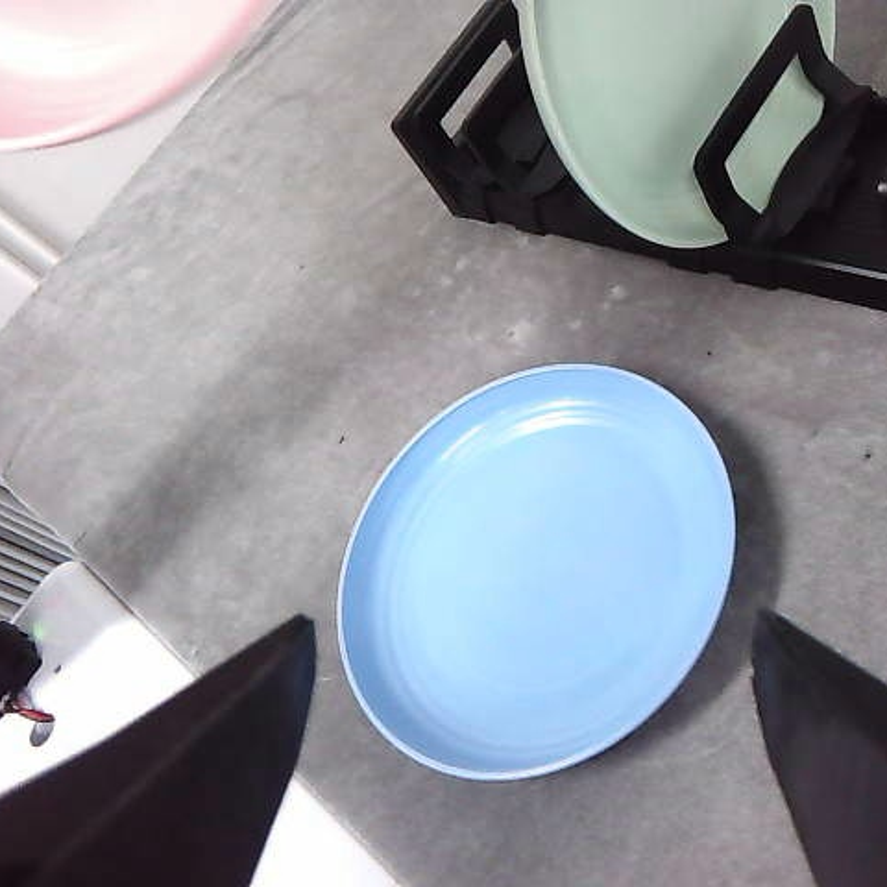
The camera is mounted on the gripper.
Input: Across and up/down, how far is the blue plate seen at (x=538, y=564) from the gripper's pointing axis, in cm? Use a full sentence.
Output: Aligning the claw with the blue plate seen at (x=538, y=564) in the gripper frame takes 0.4 centimetres to the right and 12.4 centimetres down.
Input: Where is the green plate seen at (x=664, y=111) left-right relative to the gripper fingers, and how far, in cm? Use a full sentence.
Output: Relative to the jaws, the side-to-side position of the green plate seen at (x=664, y=111) is 6.5 centimetres to the right.
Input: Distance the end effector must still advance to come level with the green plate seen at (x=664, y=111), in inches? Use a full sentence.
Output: Counting only the direction the gripper points, the green plate seen at (x=664, y=111) is ahead of the jaw tips by 13.0 inches.
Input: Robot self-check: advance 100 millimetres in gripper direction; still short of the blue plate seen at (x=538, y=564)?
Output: Yes
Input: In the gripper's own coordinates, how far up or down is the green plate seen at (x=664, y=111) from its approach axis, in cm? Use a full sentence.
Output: The TCP, moving up or down in the gripper's frame to center on the green plate seen at (x=664, y=111), needs to go 7.4 centimetres up.
